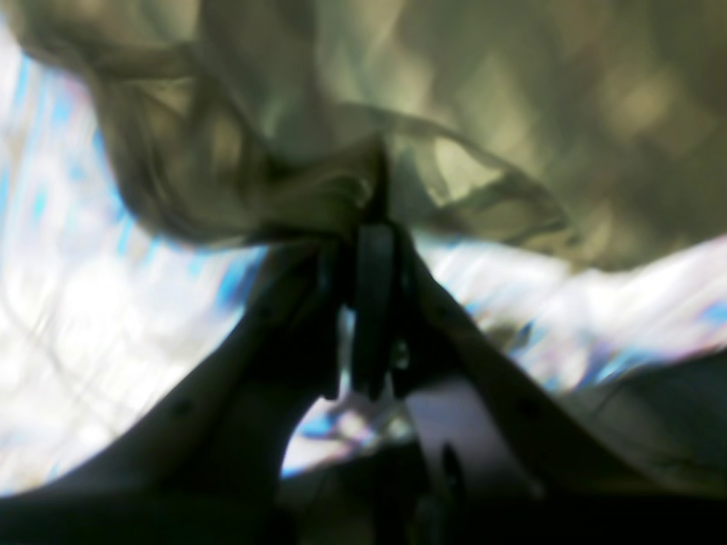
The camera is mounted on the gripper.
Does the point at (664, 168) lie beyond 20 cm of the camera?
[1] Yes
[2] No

[2]

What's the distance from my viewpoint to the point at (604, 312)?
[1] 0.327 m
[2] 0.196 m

[2]

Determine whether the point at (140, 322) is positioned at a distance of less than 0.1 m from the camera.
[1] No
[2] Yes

[1]

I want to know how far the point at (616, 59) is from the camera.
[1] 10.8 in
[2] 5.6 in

[2]

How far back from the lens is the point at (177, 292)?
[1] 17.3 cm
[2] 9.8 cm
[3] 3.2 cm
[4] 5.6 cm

[1]

